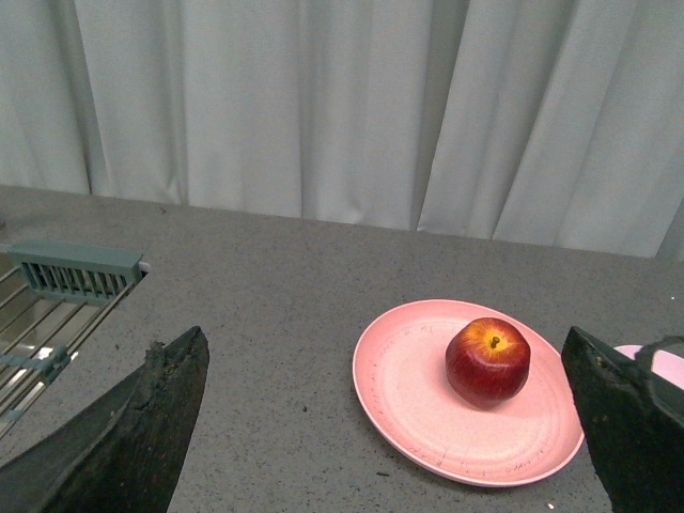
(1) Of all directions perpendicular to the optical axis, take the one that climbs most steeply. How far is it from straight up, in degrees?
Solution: 32 degrees.
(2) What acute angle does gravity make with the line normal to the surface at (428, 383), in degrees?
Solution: 0 degrees.
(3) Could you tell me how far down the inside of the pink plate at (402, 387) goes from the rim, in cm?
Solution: 2.4 centimetres.
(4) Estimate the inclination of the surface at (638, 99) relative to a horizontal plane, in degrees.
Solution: 89 degrees.
